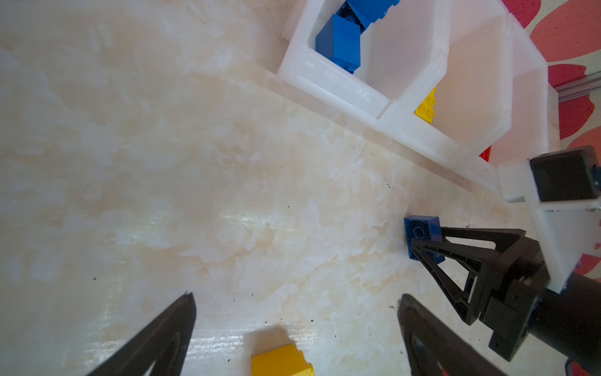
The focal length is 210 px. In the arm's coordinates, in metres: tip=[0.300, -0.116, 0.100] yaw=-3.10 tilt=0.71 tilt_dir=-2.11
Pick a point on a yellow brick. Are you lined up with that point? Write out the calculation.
Yellow brick: at (281, 361)
Where the gripper would land if lowered straight down: (247, 260)
Error right in the image: about 0.025 m
Error up in the image: about -0.073 m
Image right, in the arm's axes = (cos(yaw), sin(yaw)) = (cos(-3.10), sin(-3.10)) = (-0.999, -0.042)
Image up, in the arm's axes = (-sin(yaw), cos(yaw)) = (0.042, -0.999)
Move = error right * image right + error up * image up = 0.025 * (-0.999, -0.042) + (-0.073) * (0.042, -0.999) = (-0.028, 0.072) m
New position = tip + move = (0.300, -0.116) + (-0.028, 0.072) = (0.272, -0.044) m
Distance to move = sqrt((-0.028)^2 + 0.072^2) = 0.077 m
Lined up (within 0.02 m)? 0.077 >= 0.02, so no
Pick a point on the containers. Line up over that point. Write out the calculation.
Containers: at (328, 85)
Where the gripper would land if lowered straight down: (247, 260)
Error right in the image: about 0.057 m
Error up in the image: about 0.138 m
Image right, in the arm's axes = (cos(yaw), sin(yaw)) = (cos(-3.10), sin(-3.10)) = (-0.999, -0.042)
Image up, in the arm's axes = (-sin(yaw), cos(yaw)) = (0.042, -0.999)
Move = error right * image right + error up * image up = 0.057 * (-0.999, -0.042) + 0.138 * (0.042, -0.999) = (-0.051, -0.140) m
New position = tip + move = (0.300, -0.116) + (-0.051, -0.140) = (0.249, -0.256) m
Distance to move = sqrt((-0.051)^2 + (-0.140)^2) = 0.149 m
Lined up already (within 0.02 m)? 0.149 >= 0.02, so no
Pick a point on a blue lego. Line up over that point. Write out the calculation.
Blue lego: at (419, 228)
Where the gripper would land if lowered straight down: (247, 260)
Error right in the image: about 0.201 m
Error up in the image: about 0.018 m
Image right, in the arm's axes = (cos(yaw), sin(yaw)) = (cos(-3.10), sin(-3.10)) = (-0.999, -0.042)
Image up, in the arm's axes = (-sin(yaw), cos(yaw)) = (0.042, -0.999)
Move = error right * image right + error up * image up = 0.201 * (-0.999, -0.042) + 0.018 * (0.042, -0.999) = (-0.200, -0.026) m
New position = tip + move = (0.300, -0.116) + (-0.200, -0.026) = (0.100, -0.142) m
Distance to move = sqrt((-0.200)^2 + (-0.026)^2) = 0.202 m
Lined up already (within 0.02 m)? 0.202 >= 0.02, so no
